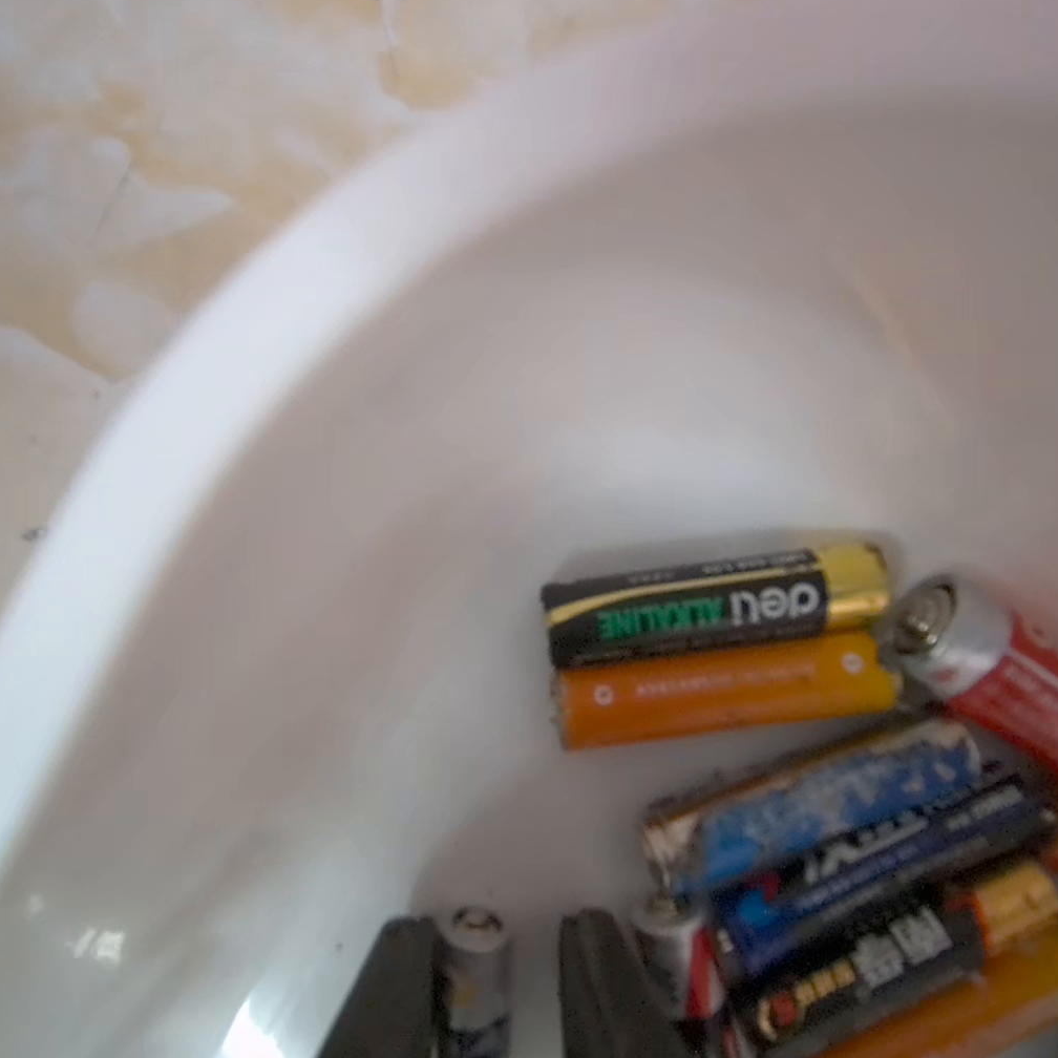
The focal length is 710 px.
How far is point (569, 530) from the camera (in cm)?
9.8
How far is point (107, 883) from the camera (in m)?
0.100
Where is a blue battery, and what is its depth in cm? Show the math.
Pixel: (732, 831)
Edge pixels: (647, 858), (979, 747)
Span in pixels = √((979 − 647)² + (858 − 747)²) = 350 px
Actual span ≈ 4.4 cm
Depth = focal length × actual span / span in pixels = 710 × 4.4 / 350 = 8.9 cm
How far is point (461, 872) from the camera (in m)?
0.099
